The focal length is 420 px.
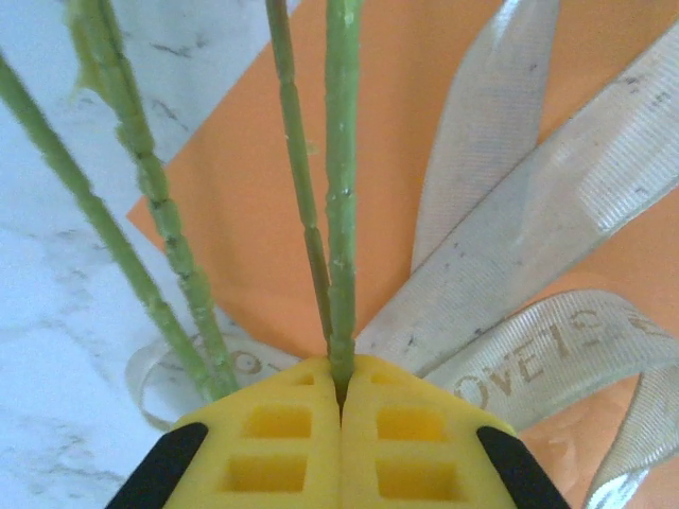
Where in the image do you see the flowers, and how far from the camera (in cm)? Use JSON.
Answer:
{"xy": [342, 191], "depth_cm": 10.0}

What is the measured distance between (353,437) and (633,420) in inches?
3.51

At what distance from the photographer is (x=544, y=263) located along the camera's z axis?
9.8cm

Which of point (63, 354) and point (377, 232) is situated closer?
point (377, 232)

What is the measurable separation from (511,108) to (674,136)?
3.4cm

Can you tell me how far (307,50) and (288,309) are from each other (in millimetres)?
64

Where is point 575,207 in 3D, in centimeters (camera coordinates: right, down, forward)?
(5.4, -1.0, 9.3)

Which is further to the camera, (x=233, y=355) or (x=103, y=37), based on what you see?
(x=233, y=355)

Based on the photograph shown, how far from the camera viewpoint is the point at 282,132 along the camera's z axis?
9.8 centimetres

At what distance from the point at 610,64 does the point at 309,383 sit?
0.088 m

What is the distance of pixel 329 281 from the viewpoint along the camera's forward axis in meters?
0.108

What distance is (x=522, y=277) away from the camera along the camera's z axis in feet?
0.330

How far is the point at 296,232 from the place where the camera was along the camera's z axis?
4.15 inches

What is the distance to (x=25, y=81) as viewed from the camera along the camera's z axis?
0.338ft

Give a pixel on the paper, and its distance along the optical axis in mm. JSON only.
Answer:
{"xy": [245, 212], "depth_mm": 106}

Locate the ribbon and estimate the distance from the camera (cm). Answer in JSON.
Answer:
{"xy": [552, 223], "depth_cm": 9.5}

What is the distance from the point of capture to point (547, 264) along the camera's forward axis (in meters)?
0.099

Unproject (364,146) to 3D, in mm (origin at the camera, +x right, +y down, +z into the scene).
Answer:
(6, -24, 96)

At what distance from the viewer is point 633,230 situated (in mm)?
93
